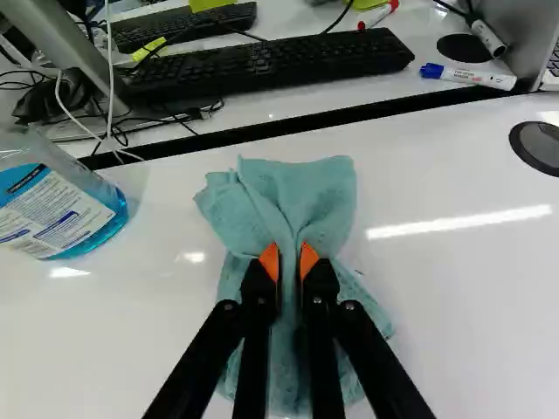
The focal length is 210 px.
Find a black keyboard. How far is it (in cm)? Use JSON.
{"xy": [271, 65], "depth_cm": 31.3}
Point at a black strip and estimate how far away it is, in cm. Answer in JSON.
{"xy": [349, 119], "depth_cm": 30.2}
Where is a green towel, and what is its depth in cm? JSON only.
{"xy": [298, 191], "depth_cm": 17.8}
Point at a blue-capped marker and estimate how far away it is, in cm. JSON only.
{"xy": [467, 77], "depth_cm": 28.4}
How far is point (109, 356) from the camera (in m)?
0.190
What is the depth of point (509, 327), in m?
0.167
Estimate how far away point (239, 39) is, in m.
0.414
